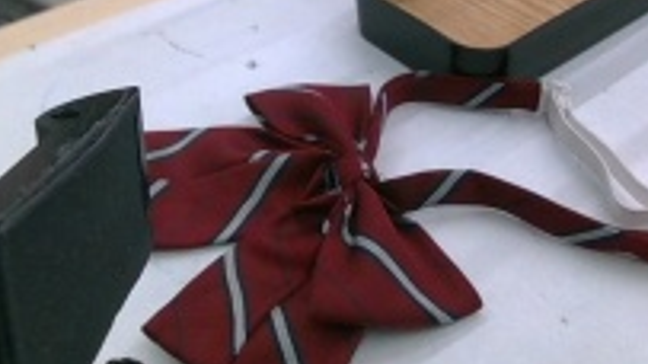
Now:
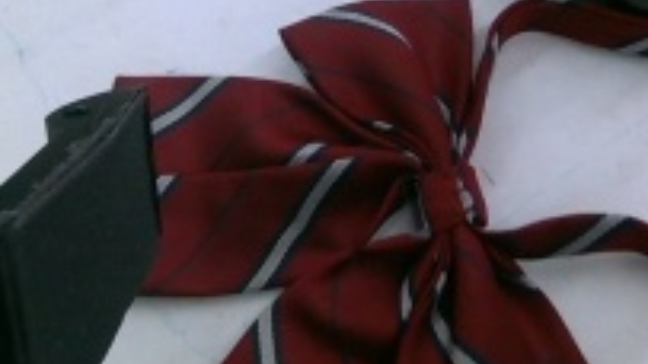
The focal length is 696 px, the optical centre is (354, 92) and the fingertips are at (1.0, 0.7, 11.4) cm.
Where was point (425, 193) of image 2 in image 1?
[338, 168]
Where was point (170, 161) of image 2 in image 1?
[163, 174]
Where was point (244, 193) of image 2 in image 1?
[216, 183]
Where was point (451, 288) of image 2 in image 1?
[355, 212]
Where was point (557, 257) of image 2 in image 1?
[429, 206]
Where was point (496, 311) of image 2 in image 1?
[386, 224]
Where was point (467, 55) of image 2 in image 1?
[366, 104]
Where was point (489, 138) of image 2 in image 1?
[386, 154]
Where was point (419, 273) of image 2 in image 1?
[334, 209]
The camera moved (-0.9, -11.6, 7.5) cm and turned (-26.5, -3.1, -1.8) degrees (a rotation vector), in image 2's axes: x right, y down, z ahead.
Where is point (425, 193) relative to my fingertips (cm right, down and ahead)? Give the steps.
Same point in image 1: (338, 168)
Lens distortion: small
Without the rotation = (338, 168) rotated by (26.5, 3.1, 1.8) degrees = (379, -165)
Shift in y = -165 - 193 = -358 px
Pixels from centre = -165 - 92 = -257 px
Depth = (focal length * move down - pixels from centre * move ahead) / shift = (696 * (-11.6) - (-257) * 7.5) / (-358) = (-8073.6 - (-1927.5)) / (-358) = -6146.1 / (-358) = 17.2 cm
Right of the camera = (x - centre x) * depth / focal length = (425 - 354) * 17.2 / 696 = 1.8 cm
Down from the camera = (y - centre y) * depth / focal length = (193 - 92) * 17.2 / 696 = 2.5 cm
From the fingertips = (right, down, depth) - fingertips = (1.8, 2.5, 17.2) - (1.0, 0.7, 11.4) = (0.8, 1.8, 5.8) cm
Would the fingertips close on that exact spot? no
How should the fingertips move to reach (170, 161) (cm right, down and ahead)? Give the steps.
Same point in image 1: (163, 174)
Lens distortion: small
Without the rotation = (163, 174) rotated by (26.5, 3.1, 1.8) degrees = (197, -163)
Shift in y = -163 - 161 = -324 px
Pixels from centre = -163 - 92 = -255 px
Depth = (focal length * move down - pixels from centre * move ahead) / shift = (696 * (-11.6) - (-255) * 7.5) / (-324) = (-8073.6 - (-1912.5)) / (-324) = -6161.1 / (-324) = 19.0 cm
Right of the camera = (x - centre x) * depth / focal length = (170 - 354) * 19.0 / 696 = -5.0 cm
Down from the camera = (y - centre y) * depth / focal length = (161 - 92) * 19.0 / 696 = 1.9 cm
From the fingertips = (right, down, depth) - fingertips = (-5.0, 1.9, 19.0) - (1.0, 0.7, 11.4) = (-6.0, 1.2, 7.6) cm
Would the fingertips close on that exact spot? no
